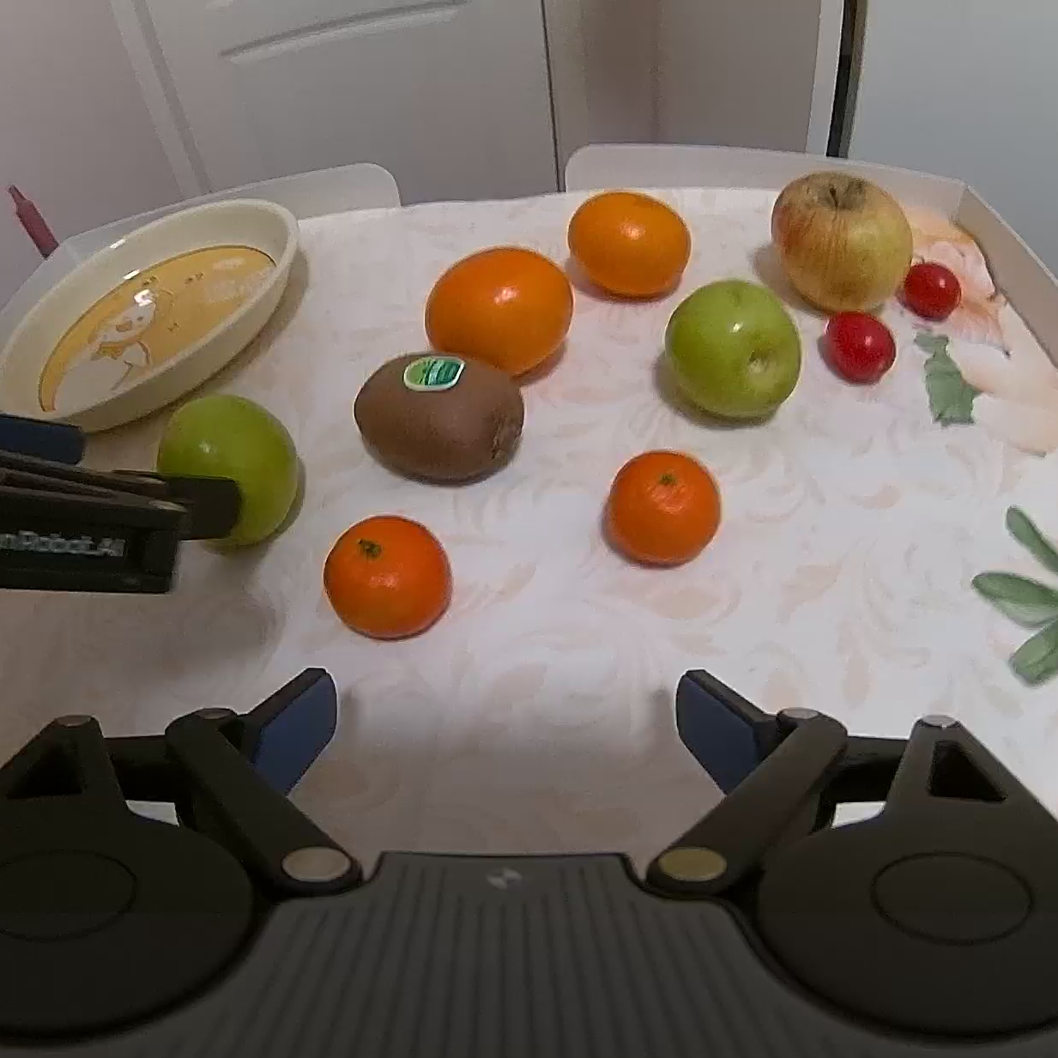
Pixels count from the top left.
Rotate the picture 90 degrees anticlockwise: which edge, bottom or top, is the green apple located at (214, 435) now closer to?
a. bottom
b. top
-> a. bottom
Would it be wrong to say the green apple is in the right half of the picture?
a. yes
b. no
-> a. yes
